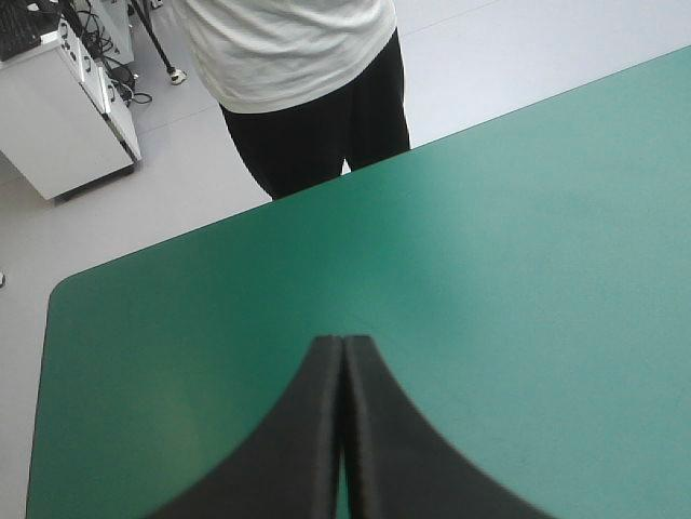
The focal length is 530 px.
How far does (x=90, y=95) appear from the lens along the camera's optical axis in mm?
2048

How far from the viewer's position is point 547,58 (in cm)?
213.3

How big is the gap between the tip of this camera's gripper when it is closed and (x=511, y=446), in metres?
0.441

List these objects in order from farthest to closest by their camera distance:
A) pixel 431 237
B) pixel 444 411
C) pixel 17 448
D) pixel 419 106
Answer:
pixel 419 106 → pixel 17 448 → pixel 431 237 → pixel 444 411

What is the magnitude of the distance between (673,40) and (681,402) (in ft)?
6.612

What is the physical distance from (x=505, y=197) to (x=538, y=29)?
1.881 meters

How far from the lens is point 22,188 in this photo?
2.456 meters

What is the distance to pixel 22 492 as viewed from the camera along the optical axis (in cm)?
152.2

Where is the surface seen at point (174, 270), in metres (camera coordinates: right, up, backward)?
(-0.233, -0.053, -0.749)

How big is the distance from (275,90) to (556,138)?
42.7 cm

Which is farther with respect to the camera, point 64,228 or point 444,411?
point 64,228

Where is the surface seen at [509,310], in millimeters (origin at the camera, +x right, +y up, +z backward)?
(186, -86, -591)

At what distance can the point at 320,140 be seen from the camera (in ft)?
3.220

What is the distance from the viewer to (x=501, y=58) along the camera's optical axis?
2.203 m

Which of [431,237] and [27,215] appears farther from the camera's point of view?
[27,215]

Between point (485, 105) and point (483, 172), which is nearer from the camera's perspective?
point (483, 172)

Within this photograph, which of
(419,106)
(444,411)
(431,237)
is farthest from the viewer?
(419,106)

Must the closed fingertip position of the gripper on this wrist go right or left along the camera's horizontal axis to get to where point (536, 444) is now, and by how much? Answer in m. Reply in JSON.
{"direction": "right", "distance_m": 0.177}

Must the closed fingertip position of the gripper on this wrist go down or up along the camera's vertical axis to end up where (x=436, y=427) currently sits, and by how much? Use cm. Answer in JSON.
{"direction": "down", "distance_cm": 15.9}

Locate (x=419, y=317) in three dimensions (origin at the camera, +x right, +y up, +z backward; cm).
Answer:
(9.0, -9.7, -61.0)

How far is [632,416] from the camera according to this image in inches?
19.38

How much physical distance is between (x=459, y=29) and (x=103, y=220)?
1.739 m

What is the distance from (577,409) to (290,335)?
0.312 meters

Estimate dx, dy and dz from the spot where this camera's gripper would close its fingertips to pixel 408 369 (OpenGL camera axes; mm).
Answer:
(71, -114, -451)

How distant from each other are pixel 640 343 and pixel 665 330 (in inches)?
1.15

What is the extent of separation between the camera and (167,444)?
0.580m

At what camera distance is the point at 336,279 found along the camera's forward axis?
2.210 ft
